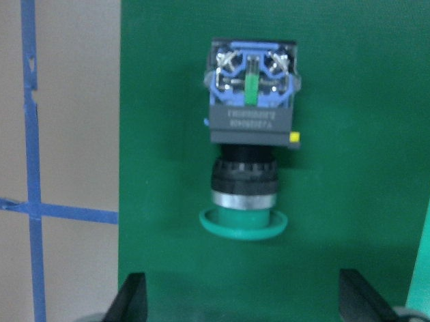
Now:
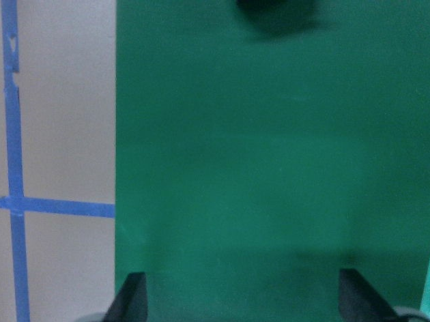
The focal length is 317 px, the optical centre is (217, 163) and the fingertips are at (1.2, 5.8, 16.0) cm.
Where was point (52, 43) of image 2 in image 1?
[66, 63]
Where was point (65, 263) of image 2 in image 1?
[77, 264]
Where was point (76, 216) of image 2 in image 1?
[88, 222]
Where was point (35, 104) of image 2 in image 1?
[51, 119]
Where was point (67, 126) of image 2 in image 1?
[79, 139]
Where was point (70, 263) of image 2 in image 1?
[82, 264]
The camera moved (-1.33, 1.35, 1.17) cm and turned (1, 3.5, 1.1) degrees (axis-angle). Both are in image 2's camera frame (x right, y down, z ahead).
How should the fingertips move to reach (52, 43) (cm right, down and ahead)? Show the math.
Same point in image 1: (66, 63)
Lens distortion: small
Without the rotation = (66, 63) rotated by (-1, -3.5, -1.1) degrees = (40, 69)
Shift in y = 69 − 43 = 26 px
Pixels from centre = 69 − 163 = -94 px
Depth = (focal length × move down − pixels from centre × move ahead) / shift = (317 × 1.35 − (-94) × 1.17) / 26 = (427.95 − (-109.98)) / 26 = 537.93 / 26 = 20.7 cm
Right of the camera = (x − centre x) × depth / focal length = (52 − 217) × 20.7 / 317 = -10.8 cm
Down from the camera = (y − centre y) × depth / focal length = (43 − 163) × 20.7 / 317 = -7.8 cm
From the fingertips = (right, down, depth) − fingertips = (-10.8, -7.8, 20.7) − (1.2, 5.8, 16.0) = (-12.0, -13.6, 4.7) cm
Between the fingers? no
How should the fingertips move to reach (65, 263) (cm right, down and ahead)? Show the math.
Same point in image 1: (77, 264)
Lens distortion: small
Without the rotation = (77, 264) rotated by (-1, -3.5, -1.1) degrees = (54, 276)
Shift in y = 276 − 263 = 13 px
Pixels from centre = 276 − 163 = 113 px
Depth = (focal length × move down − pixels from centre × move ahead) / shift = (317 × 1.35 − 113 × 1.17) / 13 = (427.95 − 132.21) / 13 = 295.74 / 13 = 22.7 cm
Right of the camera = (x − centre x) × depth / focal length = (65 − 217) × 22.7 / 317 = -10.9 cm
Down from the camera = (y − centre y) × depth / focal length = (263 − 163) × 22.7 / 317 = 7.2 cm
From the fingertips = (right, down, depth) − fingertips = (-10.9, 7.2, 22.7) − (1.2, 5.8, 16.0) = (-12.1, 1.4, 6.7) cm
Between the fingers? no
